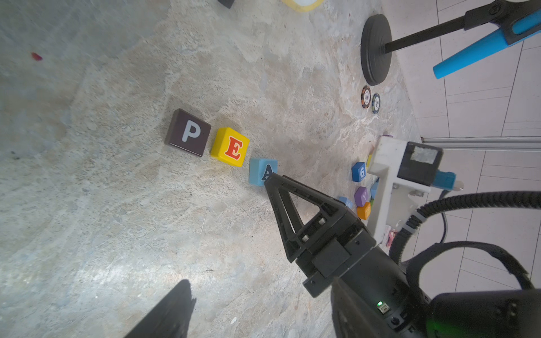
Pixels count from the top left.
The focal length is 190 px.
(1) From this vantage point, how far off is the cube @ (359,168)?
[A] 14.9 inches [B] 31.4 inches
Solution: A
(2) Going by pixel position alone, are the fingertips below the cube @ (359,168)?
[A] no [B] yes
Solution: B
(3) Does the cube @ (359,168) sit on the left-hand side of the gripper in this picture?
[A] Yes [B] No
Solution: B
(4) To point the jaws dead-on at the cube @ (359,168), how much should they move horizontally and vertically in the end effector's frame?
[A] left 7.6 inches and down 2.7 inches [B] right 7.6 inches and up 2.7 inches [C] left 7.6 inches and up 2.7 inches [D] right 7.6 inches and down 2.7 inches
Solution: D
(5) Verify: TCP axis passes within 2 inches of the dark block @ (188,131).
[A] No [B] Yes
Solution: A
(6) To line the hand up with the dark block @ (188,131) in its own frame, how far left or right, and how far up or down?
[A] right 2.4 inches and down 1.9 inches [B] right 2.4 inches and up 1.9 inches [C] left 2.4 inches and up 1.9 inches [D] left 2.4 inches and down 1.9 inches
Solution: C
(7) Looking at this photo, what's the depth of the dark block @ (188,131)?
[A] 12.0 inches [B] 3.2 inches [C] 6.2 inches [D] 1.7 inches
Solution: C
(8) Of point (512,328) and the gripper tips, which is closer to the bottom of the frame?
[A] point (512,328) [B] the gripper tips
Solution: A
